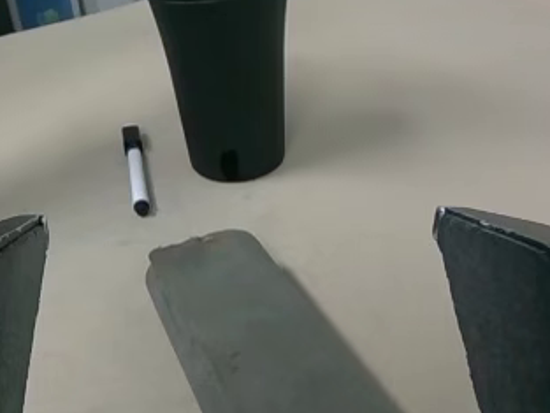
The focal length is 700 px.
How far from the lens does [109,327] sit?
1.029ft

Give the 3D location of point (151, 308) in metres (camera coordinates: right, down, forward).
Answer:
(-0.058, 0.048, 0.324)

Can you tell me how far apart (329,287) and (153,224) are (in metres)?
0.106

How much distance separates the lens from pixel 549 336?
8.0 cm

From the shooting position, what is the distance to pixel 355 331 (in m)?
0.304

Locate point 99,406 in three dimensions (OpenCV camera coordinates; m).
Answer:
(-0.070, 0.080, 0.275)

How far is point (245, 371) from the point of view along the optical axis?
25.3 cm

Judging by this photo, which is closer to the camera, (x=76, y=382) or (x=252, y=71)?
(x=76, y=382)

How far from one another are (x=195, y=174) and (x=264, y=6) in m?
0.112

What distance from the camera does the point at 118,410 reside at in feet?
0.899

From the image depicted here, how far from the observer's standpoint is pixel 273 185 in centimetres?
40.1

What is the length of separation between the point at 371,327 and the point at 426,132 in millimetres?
173

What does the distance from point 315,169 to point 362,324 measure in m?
0.127

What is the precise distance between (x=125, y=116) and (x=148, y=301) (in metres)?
0.200

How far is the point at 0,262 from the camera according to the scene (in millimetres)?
76

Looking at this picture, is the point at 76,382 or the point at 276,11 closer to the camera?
the point at 76,382

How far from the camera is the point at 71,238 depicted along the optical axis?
371 millimetres

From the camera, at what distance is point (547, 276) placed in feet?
0.263

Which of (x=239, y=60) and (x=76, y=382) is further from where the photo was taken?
(x=239, y=60)

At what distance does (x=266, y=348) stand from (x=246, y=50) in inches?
6.70

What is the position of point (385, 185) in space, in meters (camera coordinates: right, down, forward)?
(0.059, -0.012, 0.393)
